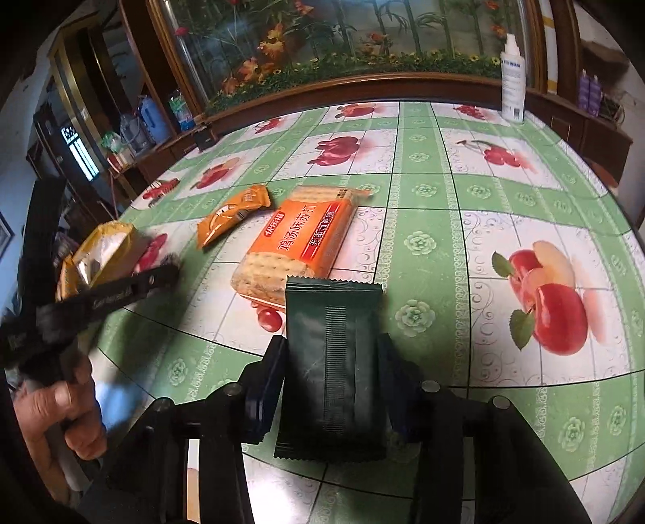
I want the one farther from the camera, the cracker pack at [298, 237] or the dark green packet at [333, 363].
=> cracker pack
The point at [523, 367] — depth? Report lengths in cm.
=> 9.5
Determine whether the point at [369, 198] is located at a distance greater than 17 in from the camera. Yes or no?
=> No
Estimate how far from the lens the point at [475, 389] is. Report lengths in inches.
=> 3.9
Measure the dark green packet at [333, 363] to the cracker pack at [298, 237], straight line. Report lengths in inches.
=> 3.4
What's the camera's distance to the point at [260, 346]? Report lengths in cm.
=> 14.4
